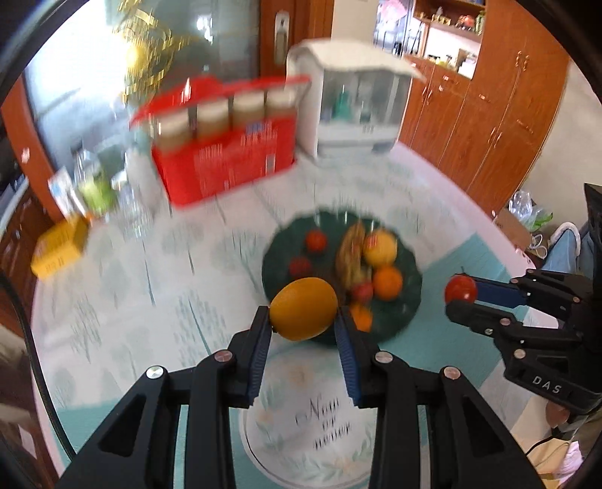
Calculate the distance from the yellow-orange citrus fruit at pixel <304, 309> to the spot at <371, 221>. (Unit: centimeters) approximately 31.5cm
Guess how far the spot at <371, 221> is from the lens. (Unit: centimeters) approximately 38.6cm
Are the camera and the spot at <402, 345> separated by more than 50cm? no
